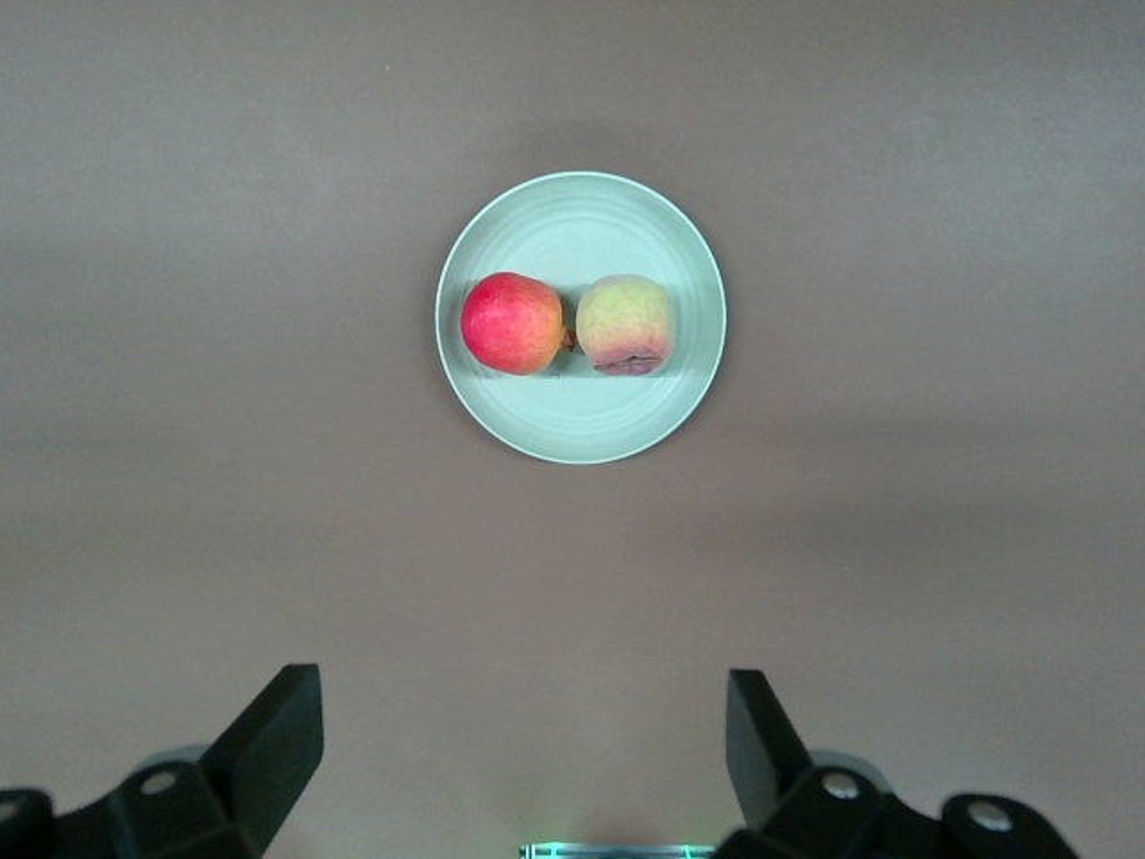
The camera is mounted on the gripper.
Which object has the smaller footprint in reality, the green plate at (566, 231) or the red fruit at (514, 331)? the red fruit
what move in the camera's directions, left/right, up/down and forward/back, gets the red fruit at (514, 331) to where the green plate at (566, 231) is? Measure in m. 0.036 m right / 0.087 m up / 0.055 m forward
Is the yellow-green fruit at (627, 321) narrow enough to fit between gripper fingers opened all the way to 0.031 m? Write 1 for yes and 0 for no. 0
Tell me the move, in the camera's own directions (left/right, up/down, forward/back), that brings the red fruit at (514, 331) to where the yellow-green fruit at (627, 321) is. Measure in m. 0.079 m right / 0.006 m up / 0.012 m back
